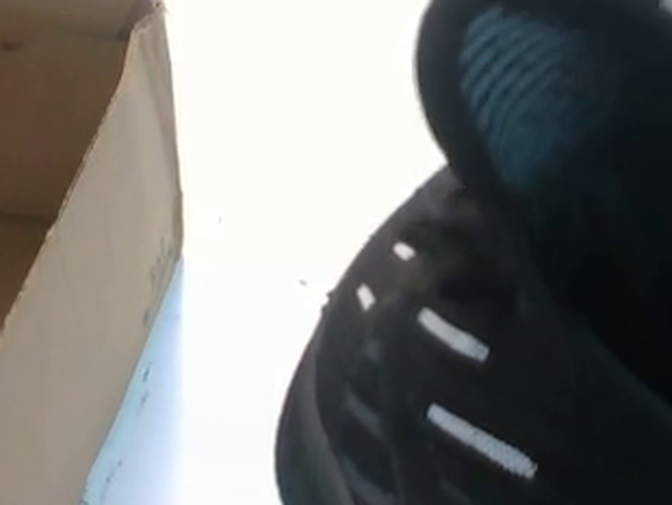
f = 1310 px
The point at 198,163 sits 55.5cm from the camera.
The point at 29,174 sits 50.7cm from the camera.
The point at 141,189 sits 44.1cm from the camera.
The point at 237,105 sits 57.6cm from the camera.
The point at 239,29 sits 60.7cm from the camera.
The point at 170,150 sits 46.7cm from the camera.
